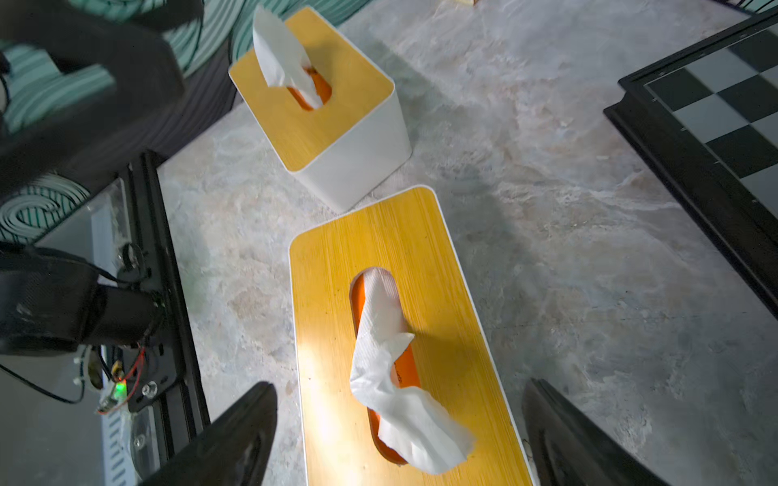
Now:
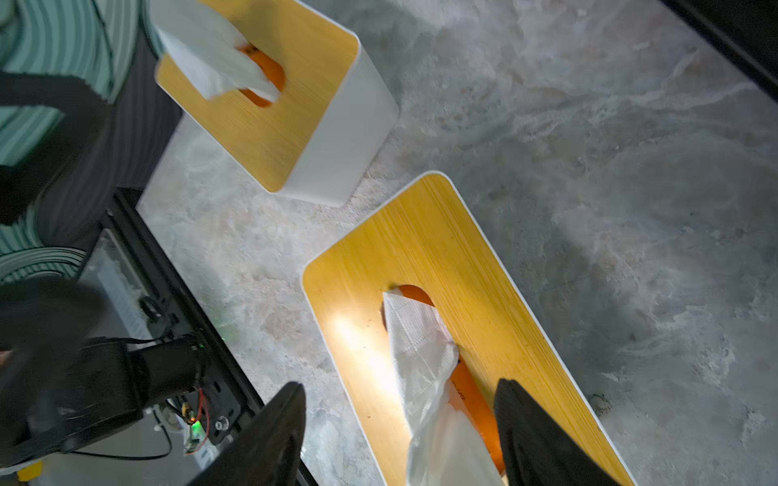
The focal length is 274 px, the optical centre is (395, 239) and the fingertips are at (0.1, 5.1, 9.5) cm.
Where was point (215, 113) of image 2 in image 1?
[266, 103]
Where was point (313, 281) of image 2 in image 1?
[300, 248]
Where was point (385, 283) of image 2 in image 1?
[360, 263]
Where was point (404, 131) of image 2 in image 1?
[411, 169]
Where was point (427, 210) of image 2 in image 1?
[411, 212]
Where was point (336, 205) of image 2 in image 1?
[337, 210]
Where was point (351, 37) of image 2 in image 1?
[389, 82]
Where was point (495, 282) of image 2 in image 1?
[453, 283]
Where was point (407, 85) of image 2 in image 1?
[422, 136]
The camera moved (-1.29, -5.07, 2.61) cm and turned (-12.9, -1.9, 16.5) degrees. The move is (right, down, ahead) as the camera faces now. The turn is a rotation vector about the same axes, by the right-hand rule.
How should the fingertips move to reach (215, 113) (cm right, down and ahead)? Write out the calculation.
Same point in image 1: (266, 103)
Lens distortion: small, but non-square pixels can throw off triangulation
Depth ≈ 24.3 cm
Right of the camera ≈ -16.1 cm
Down from the camera ≈ -10.5 cm
From the fingertips = (right, down, depth) - fingertips = (-16.1, -10.5, 24.3) - (0.1, 5.1, 9.5) = (-16.2, -15.6, 14.8) cm
Would the fingertips close on that exact spot? no
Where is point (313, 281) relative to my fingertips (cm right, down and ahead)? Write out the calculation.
Same point in image 1: (300, 248)
Lens distortion: small
With the camera's turn undone = (300, 248) rotated by (12.9, 1.9, -16.5) degrees = (307, 212)
Disparity in y = 212 - 281 = -69 px
Pixels from centre = 212 - 239 = -27 px
Depth = (focal length × move down - pixels from centre × move ahead) / disparity = (274 × (-5.07) - (-27) × 2.61) / (-69) = (-1389.18 - (-70.47)) / (-69) = -1318.71 / (-69) = 19.1 cm
Right of the camera ≈ -5.7 cm
Down from the camera ≈ 2.7 cm
From the fingertips = (right, down, depth) - fingertips = (-5.7, 2.7, 19.1) - (0.1, 5.1, 9.5) = (-5.8, -2.4, 9.6) cm
Would the fingertips close on that exact spot? no
